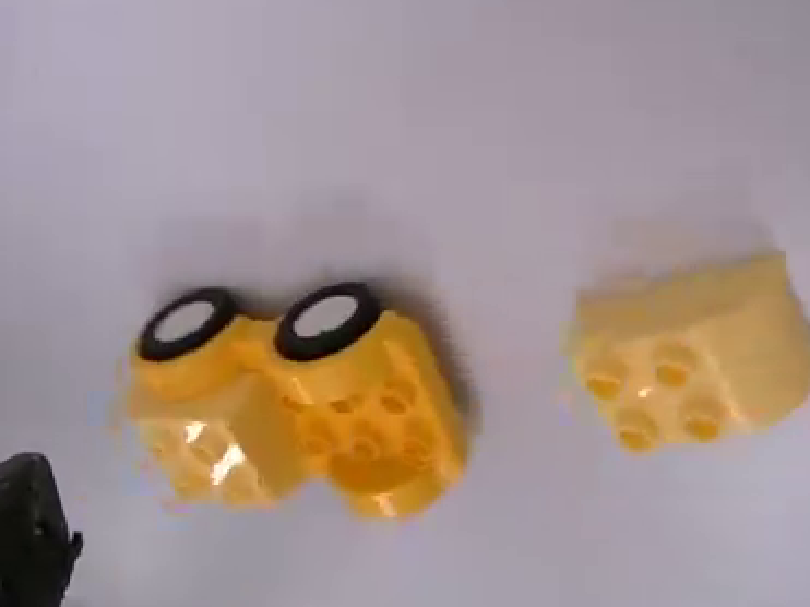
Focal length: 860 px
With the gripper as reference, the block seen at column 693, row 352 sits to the right.
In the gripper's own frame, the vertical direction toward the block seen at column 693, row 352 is down.
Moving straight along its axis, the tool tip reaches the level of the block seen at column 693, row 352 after 2.9in.
